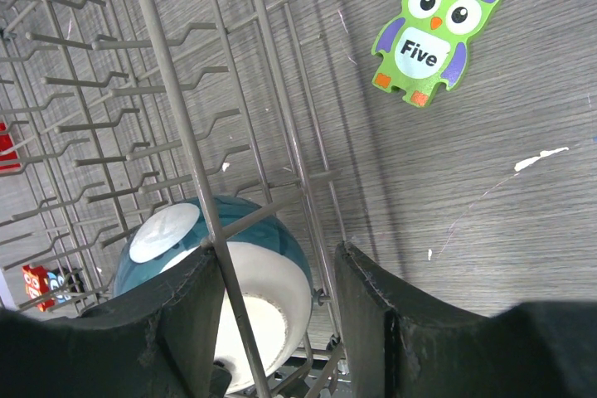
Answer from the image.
The gap between the jaw tips and the blue-and-white bowl at <270, 264> is about 24 mm.
